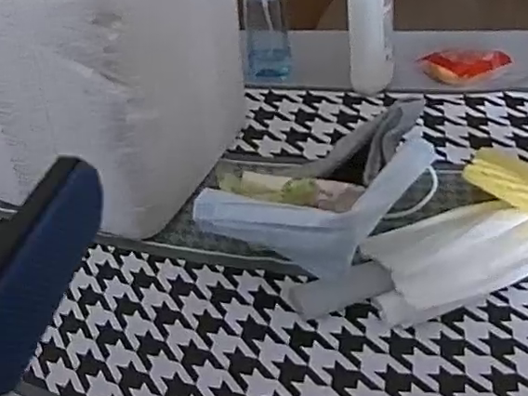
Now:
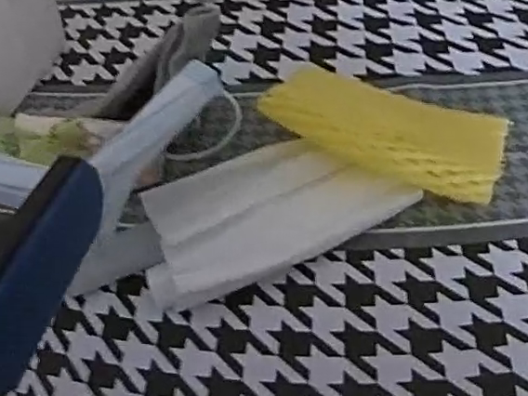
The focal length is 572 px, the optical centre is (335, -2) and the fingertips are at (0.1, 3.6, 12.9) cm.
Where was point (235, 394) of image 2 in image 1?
[461, 384]
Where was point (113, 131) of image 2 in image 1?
[344, 189]
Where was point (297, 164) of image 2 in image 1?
[493, 218]
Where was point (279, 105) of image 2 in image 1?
[482, 174]
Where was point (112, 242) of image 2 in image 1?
[348, 275]
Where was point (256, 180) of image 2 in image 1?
[462, 230]
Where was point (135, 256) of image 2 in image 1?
[364, 287]
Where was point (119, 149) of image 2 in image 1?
[371, 200]
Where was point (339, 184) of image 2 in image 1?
[527, 233]
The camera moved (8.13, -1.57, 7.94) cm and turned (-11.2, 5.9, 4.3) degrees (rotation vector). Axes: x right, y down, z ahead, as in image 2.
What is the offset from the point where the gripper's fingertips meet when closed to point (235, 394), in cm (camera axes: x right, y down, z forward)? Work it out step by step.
Same point in image 1: (461, 384)
Lens distortion: too large to triangulate
Depth by eye ≈ 16.7 cm
Right of the camera ≈ -3.6 cm
Down from the camera ≈ 14.2 cm
Offset = (right, down, depth) − fingertips = (-3.6, 14.2, 16.7) − (0.1, 3.6, 12.9) = (-3.7, 10.6, 3.8) cm
Is that point where the fingertips would close? no
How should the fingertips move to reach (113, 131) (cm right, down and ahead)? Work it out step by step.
Same point in image 1: (344, 189)
Lens distortion: too large to triangulate
Depth by eye ≈ 25.0 cm
Right of the camera ≈ -10.4 cm
Down from the camera ≈ 6.3 cm
Offset = (right, down, depth) − fingertips = (-10.4, 6.3, 25.0) − (0.1, 3.6, 12.9) = (-10.5, 2.7, 12.1) cm
Is that point where the fingertips would close? no
